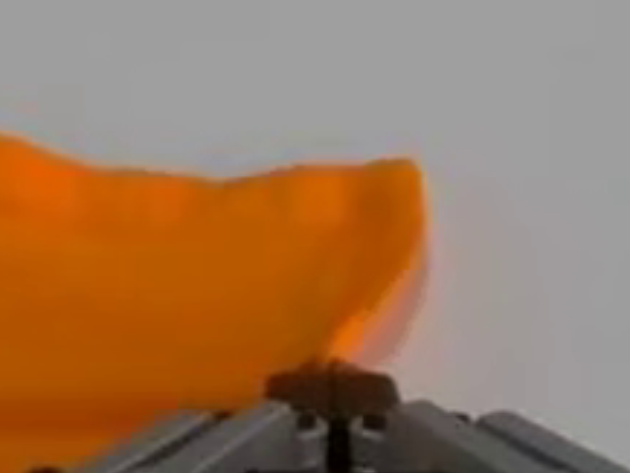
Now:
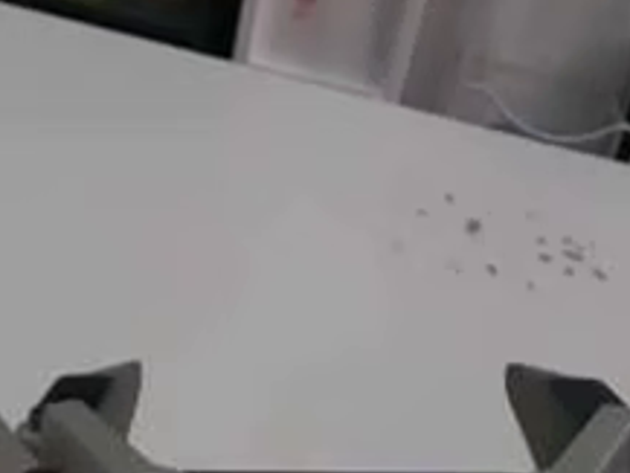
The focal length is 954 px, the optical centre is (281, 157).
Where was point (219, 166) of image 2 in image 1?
[377, 153]
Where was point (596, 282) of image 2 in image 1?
out of view
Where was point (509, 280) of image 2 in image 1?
out of view
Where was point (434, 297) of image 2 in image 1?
out of view
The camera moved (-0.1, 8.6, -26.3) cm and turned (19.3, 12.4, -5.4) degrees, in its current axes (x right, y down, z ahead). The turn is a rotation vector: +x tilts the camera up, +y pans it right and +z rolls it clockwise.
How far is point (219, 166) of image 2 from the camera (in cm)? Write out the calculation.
Match in image 1: (377, 153)
Lens distortion: small
With the camera's turn undone = (377, 153) rotated by (-19.3, -12.4, 5.4) degrees = (151, 487)
Shift in y = 487 - 166 = 321 px
Pixels from centre = 487 - 157 = 330 px
Depth = (focal length * move down - pixels from centre * move ahead) / shift = (954 * 8.6 - 330 * (-26.3)) / 321 = (8204.4 - (-8679)) / 321 = 16883.4 / 321 = 52.6 cm
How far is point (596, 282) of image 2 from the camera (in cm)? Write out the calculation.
Match in image 1: out of view, so can't triangulate
Depth ≈ 49.0 cm
